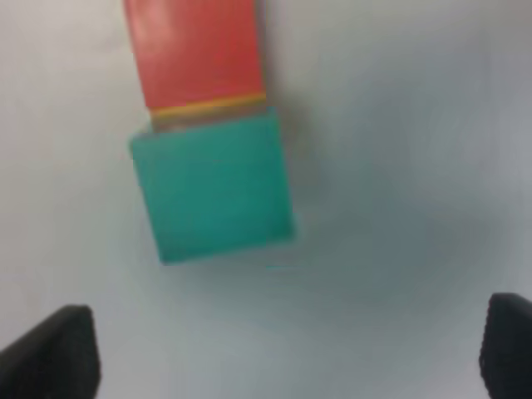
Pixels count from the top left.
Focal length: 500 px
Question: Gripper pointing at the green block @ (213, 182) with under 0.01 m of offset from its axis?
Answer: no

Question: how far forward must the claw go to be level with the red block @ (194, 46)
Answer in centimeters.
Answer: 7.4 cm

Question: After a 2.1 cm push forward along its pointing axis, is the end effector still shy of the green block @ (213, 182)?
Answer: yes

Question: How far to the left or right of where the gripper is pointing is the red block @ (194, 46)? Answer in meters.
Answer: left 0.024 m

